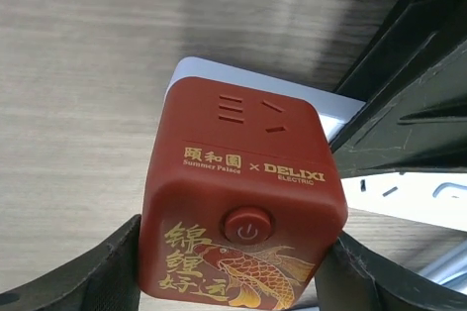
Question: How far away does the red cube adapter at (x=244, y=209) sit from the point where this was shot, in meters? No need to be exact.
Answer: Looks like 0.10 m.

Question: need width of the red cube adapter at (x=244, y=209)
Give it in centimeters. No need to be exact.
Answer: Probably around 5 cm.

